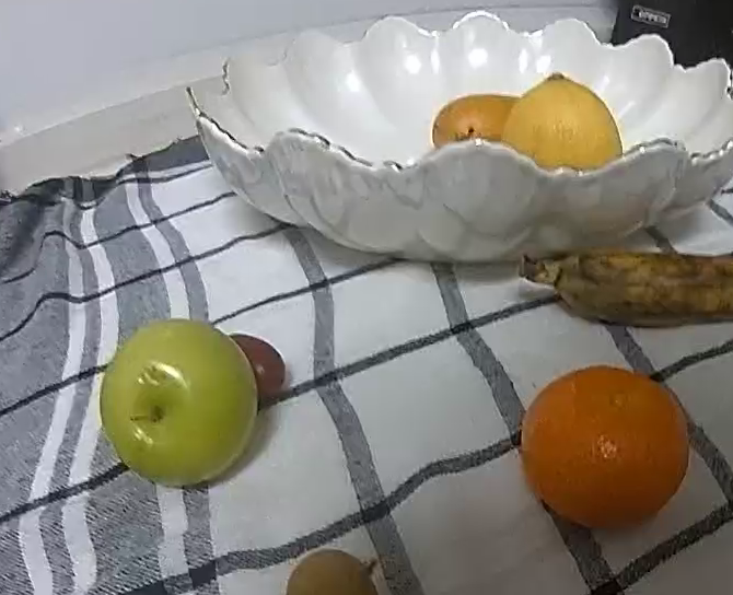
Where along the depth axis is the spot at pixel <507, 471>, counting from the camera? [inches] Roughly 7.4 in from the viewpoint.
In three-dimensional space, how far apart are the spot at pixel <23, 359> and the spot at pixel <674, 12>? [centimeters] 48.6 cm
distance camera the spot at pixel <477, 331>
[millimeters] 248 mm or so.
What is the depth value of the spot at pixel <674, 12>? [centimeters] Around 45.5 cm.
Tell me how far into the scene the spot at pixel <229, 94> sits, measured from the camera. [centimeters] Its depth is about 35.7 cm.
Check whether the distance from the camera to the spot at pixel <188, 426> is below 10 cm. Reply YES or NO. NO.
